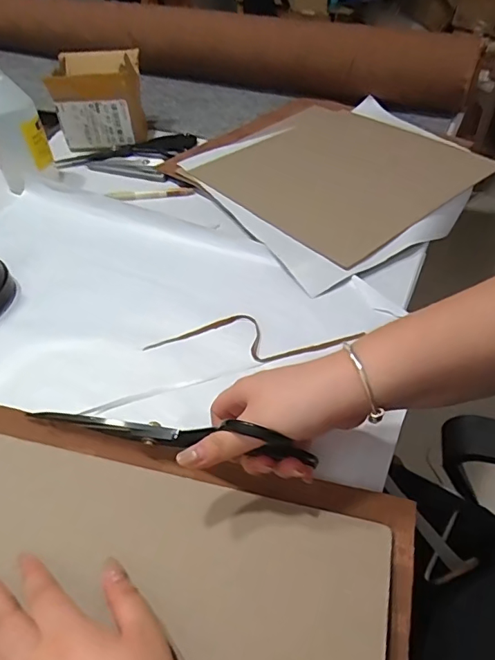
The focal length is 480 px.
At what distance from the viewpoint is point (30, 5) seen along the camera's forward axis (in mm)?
1065

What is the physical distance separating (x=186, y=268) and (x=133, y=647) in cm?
39.6

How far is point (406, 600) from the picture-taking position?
339 mm

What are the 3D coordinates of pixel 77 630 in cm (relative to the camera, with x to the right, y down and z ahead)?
(-10.4, 18.3, 29.1)

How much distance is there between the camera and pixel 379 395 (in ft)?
1.082

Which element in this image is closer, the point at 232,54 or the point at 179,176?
the point at 179,176

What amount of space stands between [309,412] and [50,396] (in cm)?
26.3

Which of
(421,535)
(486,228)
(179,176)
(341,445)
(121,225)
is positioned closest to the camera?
(341,445)

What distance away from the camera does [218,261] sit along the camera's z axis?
0.584m

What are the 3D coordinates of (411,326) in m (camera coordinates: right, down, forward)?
(0.115, -0.002, 0.336)

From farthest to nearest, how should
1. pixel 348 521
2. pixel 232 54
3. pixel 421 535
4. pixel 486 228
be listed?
pixel 486 228 → pixel 232 54 → pixel 421 535 → pixel 348 521

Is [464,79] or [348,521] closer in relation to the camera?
[348,521]

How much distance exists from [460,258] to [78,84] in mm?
1468

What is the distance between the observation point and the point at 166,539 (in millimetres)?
368

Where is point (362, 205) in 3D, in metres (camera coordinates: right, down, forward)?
(0.213, -0.231, 0.885)

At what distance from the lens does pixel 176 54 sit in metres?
1.004

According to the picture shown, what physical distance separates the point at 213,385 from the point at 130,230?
0.275 meters

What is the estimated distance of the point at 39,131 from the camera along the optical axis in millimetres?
686

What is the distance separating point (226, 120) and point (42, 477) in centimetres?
71.6

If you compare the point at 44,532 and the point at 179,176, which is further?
the point at 179,176

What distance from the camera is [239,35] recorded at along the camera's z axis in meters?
0.892

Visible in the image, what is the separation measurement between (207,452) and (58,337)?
0.841ft

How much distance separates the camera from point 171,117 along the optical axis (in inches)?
35.43
